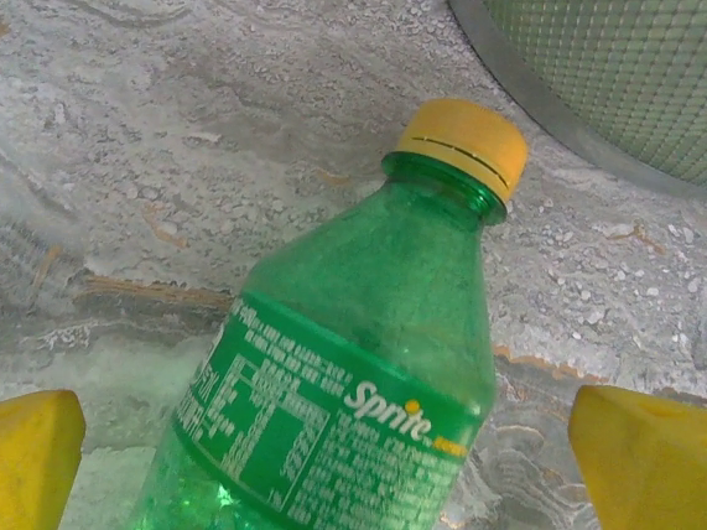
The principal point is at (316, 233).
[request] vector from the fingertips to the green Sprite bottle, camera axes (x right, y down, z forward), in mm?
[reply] (4, -7, -10)
